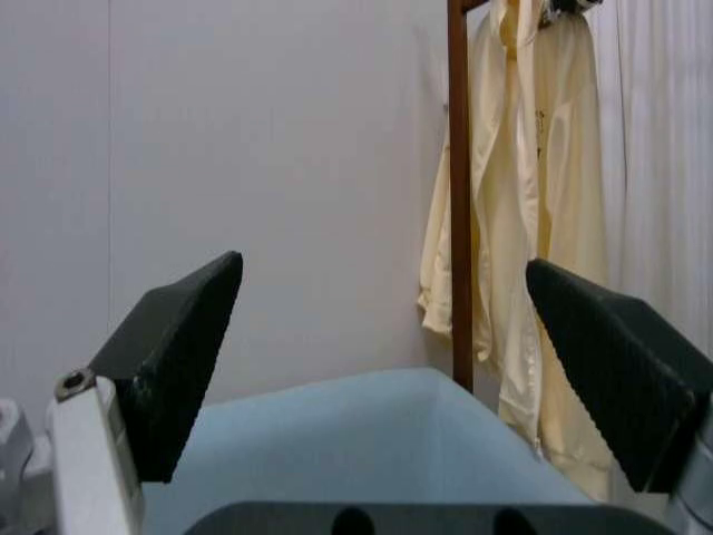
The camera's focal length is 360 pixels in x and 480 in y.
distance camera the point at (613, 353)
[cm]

9 cm from the camera.

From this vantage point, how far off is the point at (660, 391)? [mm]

It's 77 mm away.

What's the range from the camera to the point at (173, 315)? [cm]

That's 9 cm.

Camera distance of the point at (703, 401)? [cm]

Somewhere near 7 cm.

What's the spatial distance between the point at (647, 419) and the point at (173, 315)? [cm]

It's about 11 cm.

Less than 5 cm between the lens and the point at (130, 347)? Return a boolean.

false

